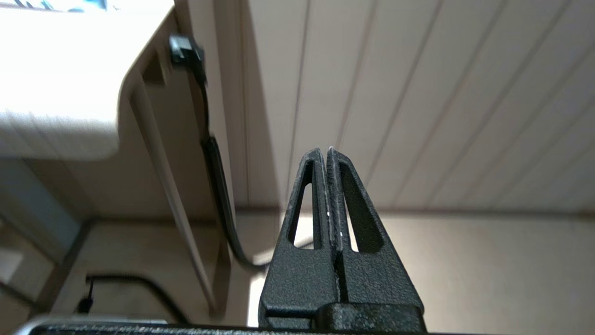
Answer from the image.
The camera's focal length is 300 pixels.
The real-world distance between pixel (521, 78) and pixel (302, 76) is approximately 49.7 centimetres.
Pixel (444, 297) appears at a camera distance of 91.2 centimetres.
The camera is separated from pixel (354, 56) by 64.3 centimetres.
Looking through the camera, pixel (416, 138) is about 82.1 centimetres away.
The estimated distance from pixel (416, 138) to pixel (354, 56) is 31.4 centimetres.
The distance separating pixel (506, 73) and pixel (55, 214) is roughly 129.1 centimetres.
